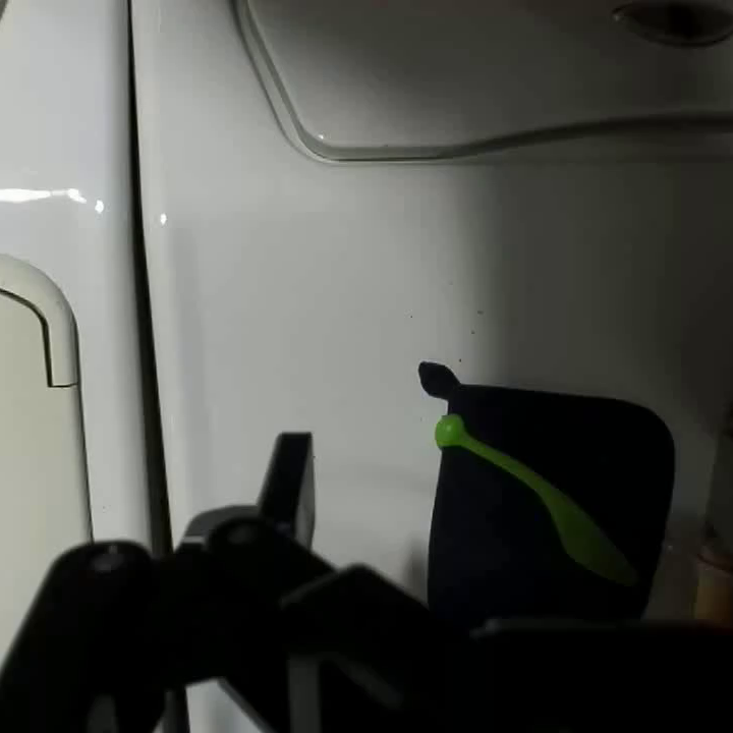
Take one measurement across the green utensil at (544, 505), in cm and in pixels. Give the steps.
Physical size ≈ 15.6 cm
Edges: (441, 418), (636, 584)
Apparent size = √((636 − 441)² + (584 − 418)²) = 256 px
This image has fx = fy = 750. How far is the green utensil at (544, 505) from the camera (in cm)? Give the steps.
Distance from the camera = focal length × physical size / apparent size = 750 × 15.6 / 256 = 45.7 cm
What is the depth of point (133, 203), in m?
0.381
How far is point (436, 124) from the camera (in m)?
0.399
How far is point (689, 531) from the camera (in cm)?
47.3
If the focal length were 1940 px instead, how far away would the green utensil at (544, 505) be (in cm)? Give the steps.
Distance from the camera = focal length × physical size / apparent size = 1940 × 15.6 / 256 = 118.2 cm
